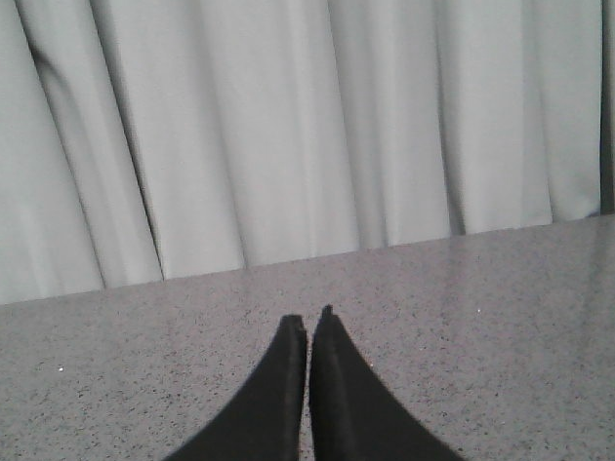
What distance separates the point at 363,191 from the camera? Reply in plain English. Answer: The distance from the camera to the point at 363,191 is 65.2 cm.
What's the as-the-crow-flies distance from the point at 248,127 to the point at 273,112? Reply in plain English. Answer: Going straight from the point at 248,127 to the point at 273,112 covers 3.8 cm.
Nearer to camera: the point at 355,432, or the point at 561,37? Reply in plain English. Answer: Looking at the point at 355,432 and the point at 561,37, what sits nearer the lens is the point at 355,432.
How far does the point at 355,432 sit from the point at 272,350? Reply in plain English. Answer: The point at 355,432 lies at a distance from the point at 272,350 of about 2.9 cm.
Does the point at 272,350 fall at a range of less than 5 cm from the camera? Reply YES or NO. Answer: NO
